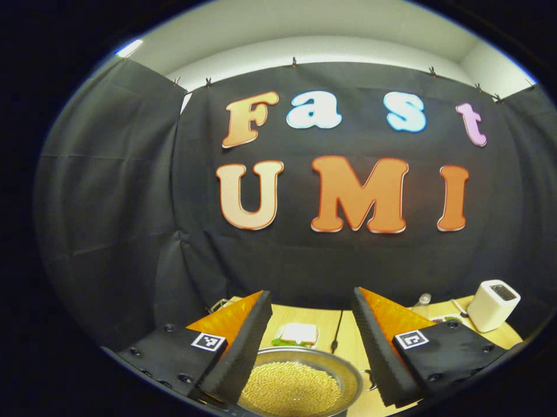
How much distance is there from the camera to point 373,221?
1.662 feet

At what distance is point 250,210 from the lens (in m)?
0.679

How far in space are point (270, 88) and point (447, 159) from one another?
64.2 cm

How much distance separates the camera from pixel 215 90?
2.091ft

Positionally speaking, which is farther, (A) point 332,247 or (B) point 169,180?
(B) point 169,180

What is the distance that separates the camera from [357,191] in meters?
0.497

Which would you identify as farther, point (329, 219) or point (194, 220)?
point (194, 220)

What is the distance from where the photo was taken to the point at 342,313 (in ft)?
1.925

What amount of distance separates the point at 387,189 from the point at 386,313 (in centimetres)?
47.5

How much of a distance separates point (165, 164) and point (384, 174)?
0.922 meters

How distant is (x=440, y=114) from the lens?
330mm

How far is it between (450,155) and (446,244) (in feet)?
1.133

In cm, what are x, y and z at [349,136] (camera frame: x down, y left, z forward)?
(-23.7, -19.7, 46.8)

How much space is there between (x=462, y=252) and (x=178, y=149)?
130.9 cm

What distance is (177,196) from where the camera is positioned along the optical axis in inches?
33.07

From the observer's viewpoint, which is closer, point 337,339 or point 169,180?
point 337,339

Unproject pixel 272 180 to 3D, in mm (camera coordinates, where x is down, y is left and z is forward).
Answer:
(-102, 19, 600)

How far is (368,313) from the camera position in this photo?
8.4 centimetres

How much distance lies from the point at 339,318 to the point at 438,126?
835mm

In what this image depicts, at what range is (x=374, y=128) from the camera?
0.431m

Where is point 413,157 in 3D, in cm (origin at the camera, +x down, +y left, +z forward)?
(-17.1, -37.6, 40.7)
